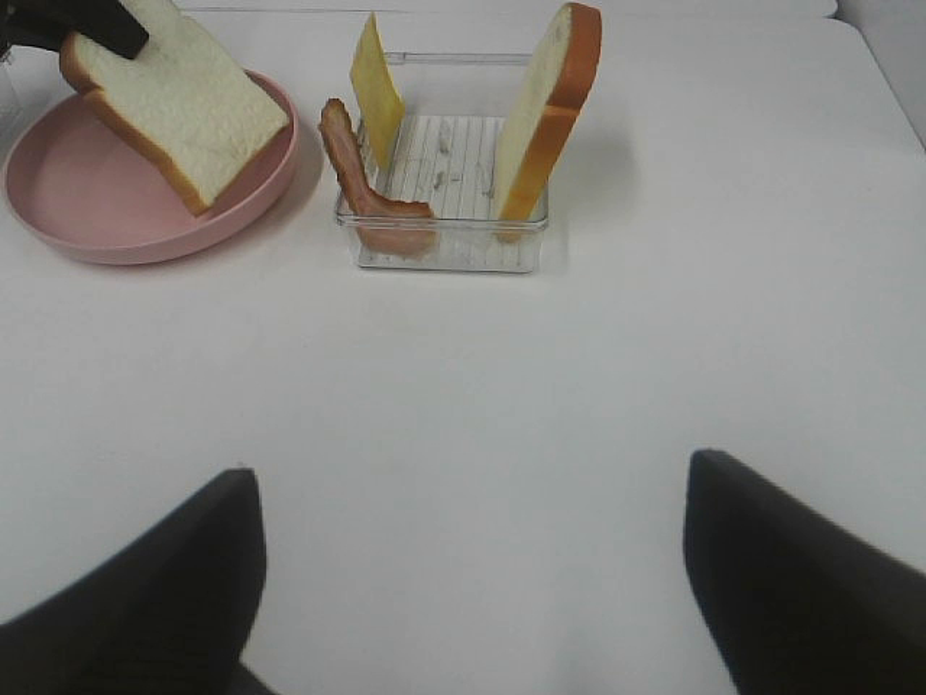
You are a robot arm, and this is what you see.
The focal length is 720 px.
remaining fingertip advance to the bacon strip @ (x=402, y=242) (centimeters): 34.2
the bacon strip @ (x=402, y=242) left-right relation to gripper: left
